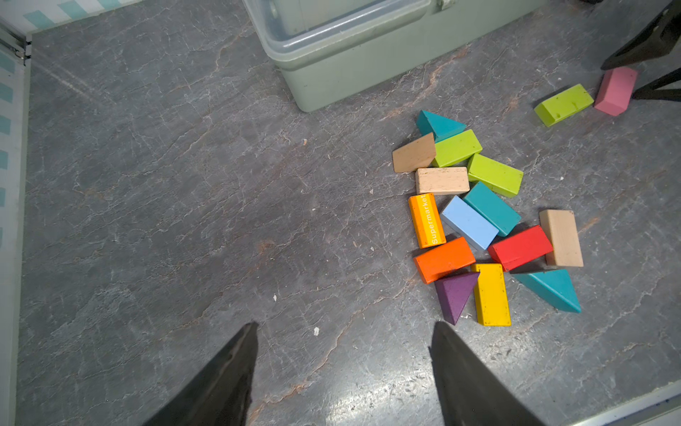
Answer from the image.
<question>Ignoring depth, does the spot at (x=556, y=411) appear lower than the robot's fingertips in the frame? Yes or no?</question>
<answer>Yes.</answer>
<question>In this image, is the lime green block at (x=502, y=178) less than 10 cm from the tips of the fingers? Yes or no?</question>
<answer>No</answer>
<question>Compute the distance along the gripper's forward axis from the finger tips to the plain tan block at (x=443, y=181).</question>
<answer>Still 0.209 m.</answer>
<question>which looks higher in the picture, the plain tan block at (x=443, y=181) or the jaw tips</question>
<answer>In the picture, the plain tan block at (x=443, y=181) appears higher than the jaw tips.</answer>
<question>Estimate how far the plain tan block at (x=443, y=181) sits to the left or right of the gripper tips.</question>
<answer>Looks like 0.122 m right.</answer>
